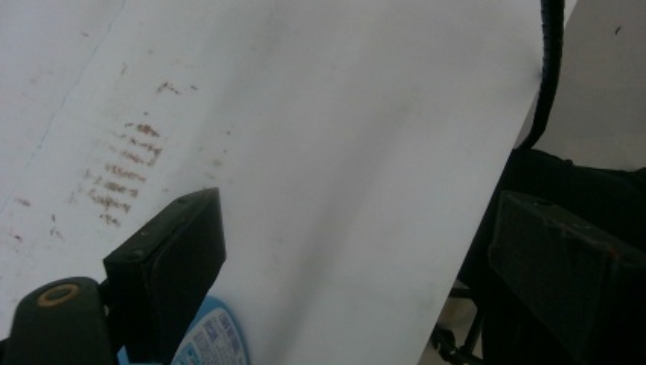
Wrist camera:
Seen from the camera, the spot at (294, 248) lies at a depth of twenty-three centimetres.
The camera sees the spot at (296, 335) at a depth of twenty-two centimetres.
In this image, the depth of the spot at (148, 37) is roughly twenty-four centimetres.
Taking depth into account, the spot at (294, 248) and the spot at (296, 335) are six centimetres apart.
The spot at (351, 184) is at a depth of twenty-three centimetres.
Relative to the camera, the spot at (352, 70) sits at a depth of twenty-four centimetres.
